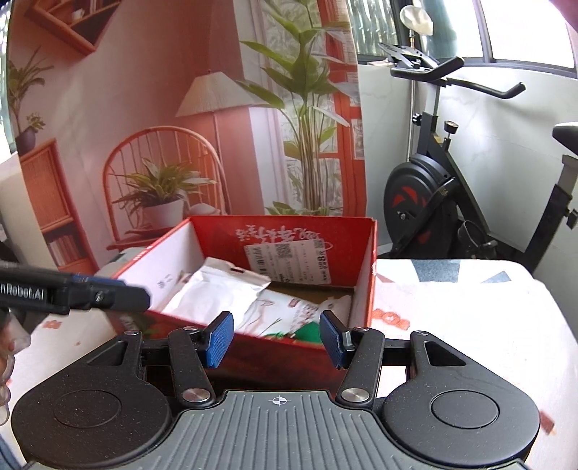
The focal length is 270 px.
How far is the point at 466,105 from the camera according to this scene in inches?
32.71

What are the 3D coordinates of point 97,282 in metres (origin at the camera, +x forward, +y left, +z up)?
(0.145, 0.114, -0.019)

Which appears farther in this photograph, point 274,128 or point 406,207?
point 406,207

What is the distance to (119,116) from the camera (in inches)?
25.98

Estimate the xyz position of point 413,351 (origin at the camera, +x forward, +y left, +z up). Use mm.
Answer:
(75, -44, -32)

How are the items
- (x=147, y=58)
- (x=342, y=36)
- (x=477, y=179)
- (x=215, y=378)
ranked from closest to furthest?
(x=215, y=378)
(x=147, y=58)
(x=342, y=36)
(x=477, y=179)

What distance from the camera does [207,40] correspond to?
0.61 metres

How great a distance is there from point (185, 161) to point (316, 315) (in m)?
0.68

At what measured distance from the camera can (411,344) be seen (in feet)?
0.26

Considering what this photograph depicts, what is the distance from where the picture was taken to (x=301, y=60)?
2.306ft

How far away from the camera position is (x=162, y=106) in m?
0.68

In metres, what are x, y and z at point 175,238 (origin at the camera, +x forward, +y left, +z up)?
(0.417, 0.164, 0.024)

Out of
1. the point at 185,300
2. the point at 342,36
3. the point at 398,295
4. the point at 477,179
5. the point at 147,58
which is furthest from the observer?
the point at 477,179

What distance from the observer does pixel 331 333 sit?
0.346ft

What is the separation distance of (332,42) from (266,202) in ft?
2.02

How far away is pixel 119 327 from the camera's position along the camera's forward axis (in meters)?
0.29

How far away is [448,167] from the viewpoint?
0.80 metres

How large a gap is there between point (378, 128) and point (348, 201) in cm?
54.4

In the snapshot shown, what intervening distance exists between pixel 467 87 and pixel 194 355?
122.9cm

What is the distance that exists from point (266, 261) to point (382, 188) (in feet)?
3.65

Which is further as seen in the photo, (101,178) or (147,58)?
(101,178)

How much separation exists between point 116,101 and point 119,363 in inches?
34.61

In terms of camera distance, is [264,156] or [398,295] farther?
[264,156]
